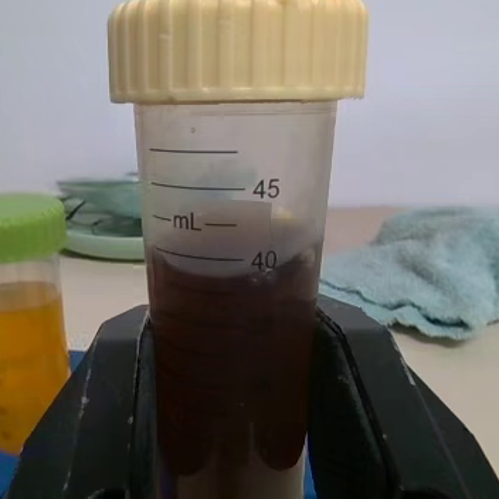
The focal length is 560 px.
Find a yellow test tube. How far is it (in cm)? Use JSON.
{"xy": [3, 240], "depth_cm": 14.7}
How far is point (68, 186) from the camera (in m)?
0.525
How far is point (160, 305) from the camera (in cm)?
8.0
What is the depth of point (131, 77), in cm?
7.1
